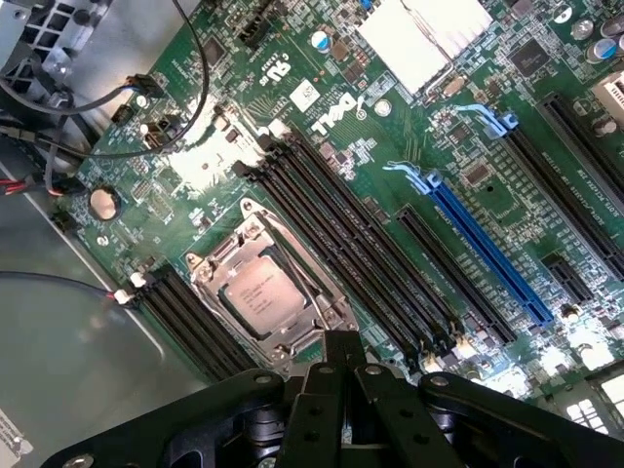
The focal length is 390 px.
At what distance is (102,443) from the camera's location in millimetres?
76

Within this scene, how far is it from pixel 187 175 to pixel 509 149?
178 mm

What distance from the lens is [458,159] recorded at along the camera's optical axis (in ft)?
0.628

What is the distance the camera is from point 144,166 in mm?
242

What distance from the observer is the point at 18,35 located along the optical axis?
214 mm

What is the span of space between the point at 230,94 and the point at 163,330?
0.557 ft

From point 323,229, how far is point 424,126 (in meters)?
0.076

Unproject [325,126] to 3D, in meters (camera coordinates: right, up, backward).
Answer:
(0.007, 0.060, -0.205)

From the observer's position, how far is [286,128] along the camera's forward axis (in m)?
0.193

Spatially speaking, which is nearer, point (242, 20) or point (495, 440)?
point (495, 440)

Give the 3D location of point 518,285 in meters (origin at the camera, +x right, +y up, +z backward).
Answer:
(0.103, -0.023, -0.190)

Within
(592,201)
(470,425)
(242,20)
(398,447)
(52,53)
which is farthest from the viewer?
(52,53)

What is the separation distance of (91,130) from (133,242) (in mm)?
85

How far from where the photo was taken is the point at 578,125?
169mm

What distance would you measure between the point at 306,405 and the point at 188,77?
0.196 m

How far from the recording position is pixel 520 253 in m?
0.196

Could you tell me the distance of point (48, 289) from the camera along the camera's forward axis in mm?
237

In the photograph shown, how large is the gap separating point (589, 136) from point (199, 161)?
0.659 ft

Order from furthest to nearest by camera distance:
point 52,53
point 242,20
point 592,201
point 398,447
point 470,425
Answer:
1. point 52,53
2. point 242,20
3. point 592,201
4. point 470,425
5. point 398,447

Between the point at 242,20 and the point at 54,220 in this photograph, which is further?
the point at 54,220

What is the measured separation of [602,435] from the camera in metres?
0.079

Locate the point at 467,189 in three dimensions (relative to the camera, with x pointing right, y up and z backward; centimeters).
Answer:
(7.9, 2.5, -19.4)
